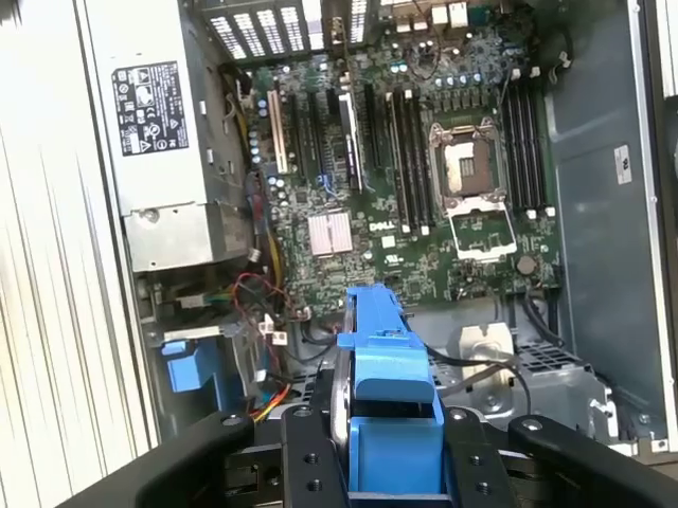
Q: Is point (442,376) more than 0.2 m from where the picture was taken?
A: Yes.
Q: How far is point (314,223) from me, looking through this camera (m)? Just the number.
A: 0.456
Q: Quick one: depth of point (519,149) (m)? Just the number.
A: 0.455
